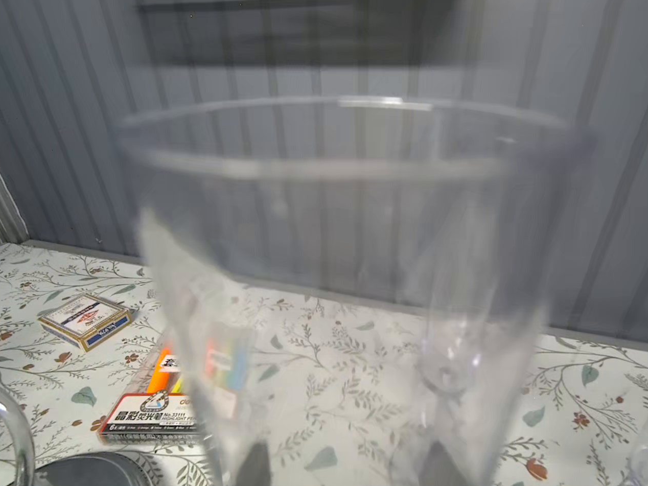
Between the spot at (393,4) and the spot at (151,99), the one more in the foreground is the spot at (393,4).
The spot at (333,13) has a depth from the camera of 37.6 cm.
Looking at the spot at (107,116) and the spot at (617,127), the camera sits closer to the spot at (617,127).
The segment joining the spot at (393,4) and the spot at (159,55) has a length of 30.6 cm.
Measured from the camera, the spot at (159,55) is 47.3 cm away.
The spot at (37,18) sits 51.8 cm from the camera.
